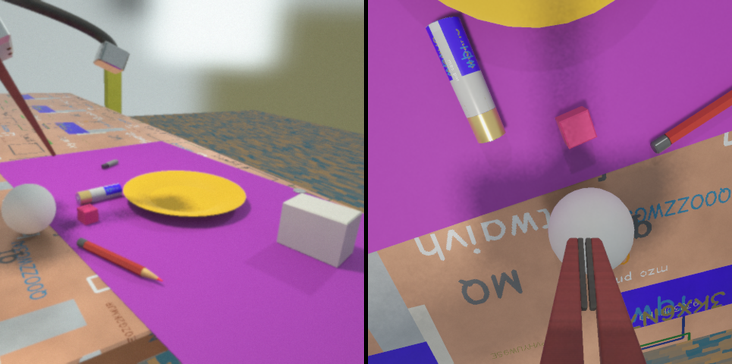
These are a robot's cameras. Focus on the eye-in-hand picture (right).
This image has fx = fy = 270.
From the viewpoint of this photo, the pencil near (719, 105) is eighteen centimetres away.
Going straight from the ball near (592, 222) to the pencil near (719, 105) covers twelve centimetres.
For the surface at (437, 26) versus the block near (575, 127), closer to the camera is the surface at (437, 26).
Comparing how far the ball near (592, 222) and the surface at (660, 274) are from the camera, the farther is the surface at (660, 274).
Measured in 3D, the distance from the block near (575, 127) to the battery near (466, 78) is seven centimetres.
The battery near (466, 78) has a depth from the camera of fifteen centimetres.
